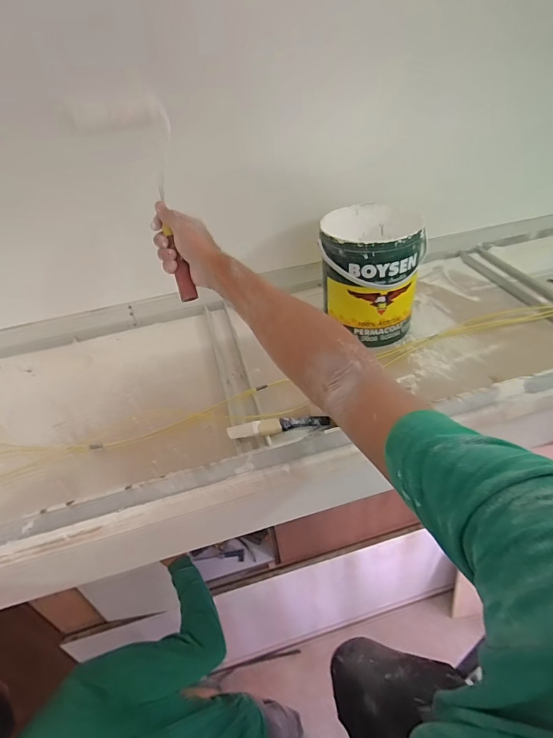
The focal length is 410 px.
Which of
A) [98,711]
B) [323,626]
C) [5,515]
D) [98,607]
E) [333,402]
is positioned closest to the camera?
[333,402]

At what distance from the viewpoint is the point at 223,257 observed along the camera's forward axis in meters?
0.537

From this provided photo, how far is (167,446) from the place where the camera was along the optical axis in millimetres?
605

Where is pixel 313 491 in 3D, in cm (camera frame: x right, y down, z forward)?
(4.2, 13.9, 45.9)

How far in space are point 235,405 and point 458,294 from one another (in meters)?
0.509

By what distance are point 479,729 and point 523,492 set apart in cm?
13.4

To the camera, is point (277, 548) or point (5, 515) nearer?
point (5, 515)

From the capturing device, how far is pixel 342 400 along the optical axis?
15.24 inches

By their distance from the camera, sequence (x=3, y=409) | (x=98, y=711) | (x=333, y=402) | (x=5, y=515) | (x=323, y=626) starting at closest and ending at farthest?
(x=333, y=402) < (x=5, y=515) < (x=3, y=409) < (x=98, y=711) < (x=323, y=626)

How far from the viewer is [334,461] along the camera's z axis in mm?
480

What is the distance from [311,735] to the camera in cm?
166.5

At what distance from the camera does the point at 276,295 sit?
480 millimetres

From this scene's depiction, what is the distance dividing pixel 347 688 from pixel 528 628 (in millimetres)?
734

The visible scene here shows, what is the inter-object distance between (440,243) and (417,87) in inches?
15.53

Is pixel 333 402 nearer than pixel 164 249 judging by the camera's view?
Yes

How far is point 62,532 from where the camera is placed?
0.444 meters

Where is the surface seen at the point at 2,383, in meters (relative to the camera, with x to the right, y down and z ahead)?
(-0.509, 0.027, 0.753)

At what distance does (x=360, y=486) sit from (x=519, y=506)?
0.801ft

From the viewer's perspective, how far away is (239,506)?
0.458 metres

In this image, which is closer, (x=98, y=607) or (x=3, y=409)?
(x=3, y=409)

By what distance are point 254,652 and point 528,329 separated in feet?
6.090

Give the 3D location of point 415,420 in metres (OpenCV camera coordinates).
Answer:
(0.108, 0.040, 0.314)

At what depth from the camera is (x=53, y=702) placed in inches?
31.41
